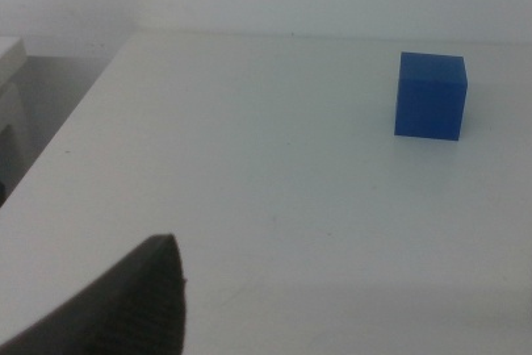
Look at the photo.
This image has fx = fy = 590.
camera depth of the blue cube (cm):
44.4
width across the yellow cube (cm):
no yellow cube in view
